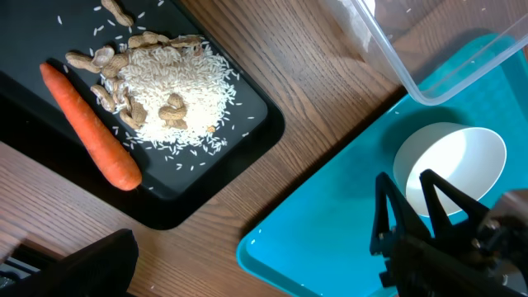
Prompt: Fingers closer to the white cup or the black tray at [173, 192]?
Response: black tray

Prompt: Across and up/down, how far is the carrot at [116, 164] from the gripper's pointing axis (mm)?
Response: left 144, down 55

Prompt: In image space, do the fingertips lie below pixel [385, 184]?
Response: yes

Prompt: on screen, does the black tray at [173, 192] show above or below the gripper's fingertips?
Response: above

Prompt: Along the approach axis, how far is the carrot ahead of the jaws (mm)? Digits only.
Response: 155

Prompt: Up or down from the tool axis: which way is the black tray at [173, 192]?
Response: down

